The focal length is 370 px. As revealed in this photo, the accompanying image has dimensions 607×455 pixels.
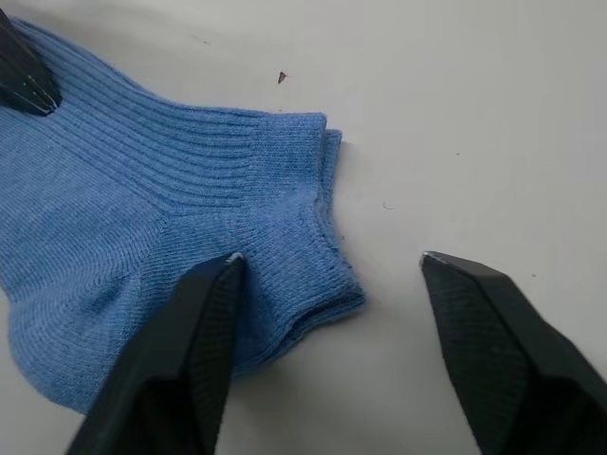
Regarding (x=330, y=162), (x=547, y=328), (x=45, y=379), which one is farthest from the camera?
(x=330, y=162)

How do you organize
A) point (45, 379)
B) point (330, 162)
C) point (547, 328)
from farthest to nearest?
point (330, 162) > point (45, 379) > point (547, 328)

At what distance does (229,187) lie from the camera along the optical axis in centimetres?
11.0

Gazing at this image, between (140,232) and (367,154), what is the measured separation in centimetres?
7.3

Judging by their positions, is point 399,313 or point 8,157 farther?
point 8,157

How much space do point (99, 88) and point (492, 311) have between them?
0.474ft

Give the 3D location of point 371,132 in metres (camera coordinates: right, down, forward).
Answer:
(0.022, -0.029, 0.119)

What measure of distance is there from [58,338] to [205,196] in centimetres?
5.2

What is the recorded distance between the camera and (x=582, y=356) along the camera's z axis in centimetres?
6.2

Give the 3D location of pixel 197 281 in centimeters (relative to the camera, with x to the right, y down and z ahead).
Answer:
(-2.2, 1.2, 7.5)

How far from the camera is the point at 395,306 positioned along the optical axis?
3.86 inches

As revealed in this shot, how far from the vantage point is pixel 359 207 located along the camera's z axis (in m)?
0.110

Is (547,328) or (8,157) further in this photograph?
(8,157)

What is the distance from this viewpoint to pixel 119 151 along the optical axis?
12.3 centimetres

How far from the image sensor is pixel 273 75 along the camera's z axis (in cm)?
13.4

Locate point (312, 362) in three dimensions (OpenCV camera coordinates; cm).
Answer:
(0.2, 3.6, 9.5)

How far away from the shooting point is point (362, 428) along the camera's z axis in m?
0.089

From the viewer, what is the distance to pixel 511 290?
7.3cm

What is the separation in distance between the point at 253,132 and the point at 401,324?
69 millimetres

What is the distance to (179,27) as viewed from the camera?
15.1 centimetres

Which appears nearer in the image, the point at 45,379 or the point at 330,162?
the point at 45,379

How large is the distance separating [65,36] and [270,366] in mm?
163

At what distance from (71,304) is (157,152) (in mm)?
53
